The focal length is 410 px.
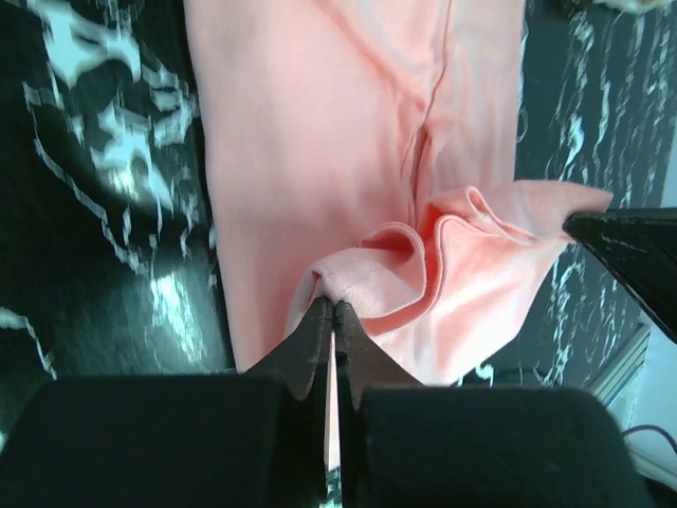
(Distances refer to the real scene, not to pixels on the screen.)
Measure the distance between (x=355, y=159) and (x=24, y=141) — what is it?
0.437 ft

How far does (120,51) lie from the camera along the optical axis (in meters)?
0.141

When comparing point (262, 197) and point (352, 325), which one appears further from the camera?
point (262, 197)

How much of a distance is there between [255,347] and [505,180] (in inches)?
8.24

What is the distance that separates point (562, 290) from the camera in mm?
422

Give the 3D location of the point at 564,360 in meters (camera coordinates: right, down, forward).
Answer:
(0.263, 0.120, 0.479)

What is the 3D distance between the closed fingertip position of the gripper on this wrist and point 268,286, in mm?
54

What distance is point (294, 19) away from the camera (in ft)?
0.561

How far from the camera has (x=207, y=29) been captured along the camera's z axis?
15.3cm

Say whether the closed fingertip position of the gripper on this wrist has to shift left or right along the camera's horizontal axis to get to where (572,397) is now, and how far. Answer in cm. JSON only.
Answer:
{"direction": "right", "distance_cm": 2.0}

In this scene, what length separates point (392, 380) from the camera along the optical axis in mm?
79

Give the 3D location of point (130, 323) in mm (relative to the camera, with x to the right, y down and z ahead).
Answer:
(-85, 27, 167)

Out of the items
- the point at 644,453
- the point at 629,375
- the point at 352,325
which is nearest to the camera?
the point at 352,325

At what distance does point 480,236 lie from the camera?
204mm

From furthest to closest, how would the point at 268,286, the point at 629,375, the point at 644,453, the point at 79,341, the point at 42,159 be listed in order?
1. the point at 644,453
2. the point at 629,375
3. the point at 268,286
4. the point at 79,341
5. the point at 42,159

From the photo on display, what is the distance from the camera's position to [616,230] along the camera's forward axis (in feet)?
0.683

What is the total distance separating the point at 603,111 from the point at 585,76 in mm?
56

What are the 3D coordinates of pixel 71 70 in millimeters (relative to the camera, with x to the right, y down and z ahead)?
(-88, -62, 134)

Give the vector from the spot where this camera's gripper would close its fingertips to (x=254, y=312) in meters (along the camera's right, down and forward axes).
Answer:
(-0.038, 0.006, 0.044)

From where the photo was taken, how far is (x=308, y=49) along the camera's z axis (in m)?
0.178

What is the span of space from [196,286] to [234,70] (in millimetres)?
91

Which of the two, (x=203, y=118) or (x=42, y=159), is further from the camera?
(x=203, y=118)

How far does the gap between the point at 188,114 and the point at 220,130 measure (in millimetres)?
13

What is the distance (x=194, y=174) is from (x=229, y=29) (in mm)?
57

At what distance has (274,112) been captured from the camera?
17.5 cm

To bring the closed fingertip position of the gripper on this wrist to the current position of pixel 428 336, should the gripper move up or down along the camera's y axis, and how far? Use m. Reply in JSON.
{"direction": "down", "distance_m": 0.021}
